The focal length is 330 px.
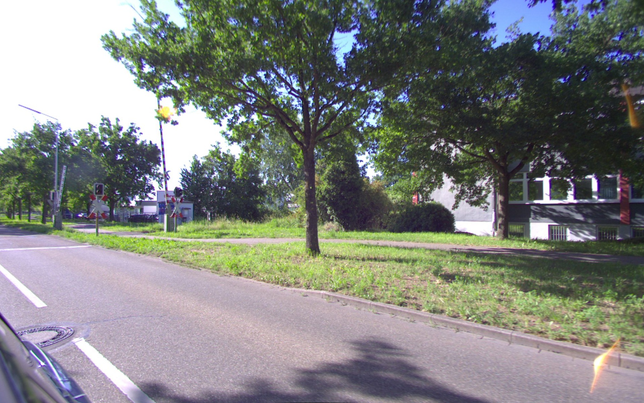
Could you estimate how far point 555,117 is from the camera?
10.6 meters

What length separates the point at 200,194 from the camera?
1579 inches

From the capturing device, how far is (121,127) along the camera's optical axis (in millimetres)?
46860

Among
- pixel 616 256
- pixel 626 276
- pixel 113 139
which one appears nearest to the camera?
pixel 626 276

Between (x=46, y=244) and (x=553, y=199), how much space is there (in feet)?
88.6

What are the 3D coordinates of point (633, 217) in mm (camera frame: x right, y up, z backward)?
(17091, -888, -18055)

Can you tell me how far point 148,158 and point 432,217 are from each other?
3878 centimetres

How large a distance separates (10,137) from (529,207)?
48.0 meters

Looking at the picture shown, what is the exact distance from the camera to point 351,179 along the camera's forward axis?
21.3m

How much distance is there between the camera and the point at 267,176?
48828 mm

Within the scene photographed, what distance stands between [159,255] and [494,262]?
33.5 feet

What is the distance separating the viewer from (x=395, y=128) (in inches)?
566

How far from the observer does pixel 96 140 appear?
42.5 metres

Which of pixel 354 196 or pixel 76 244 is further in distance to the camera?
pixel 354 196

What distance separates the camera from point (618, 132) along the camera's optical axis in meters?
10.9

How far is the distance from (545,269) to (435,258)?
257 centimetres

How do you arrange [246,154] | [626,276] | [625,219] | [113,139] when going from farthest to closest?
1. [113,139]
2. [625,219]
3. [246,154]
4. [626,276]

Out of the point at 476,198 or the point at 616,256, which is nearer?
the point at 616,256

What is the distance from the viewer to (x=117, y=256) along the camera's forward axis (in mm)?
10973

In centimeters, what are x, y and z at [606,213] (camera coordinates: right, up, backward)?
(1626, -72, -1878)

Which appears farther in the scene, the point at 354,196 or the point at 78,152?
the point at 78,152

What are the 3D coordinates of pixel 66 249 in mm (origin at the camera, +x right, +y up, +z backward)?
(-9826, -1846, -13117)

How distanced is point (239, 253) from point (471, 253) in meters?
7.31
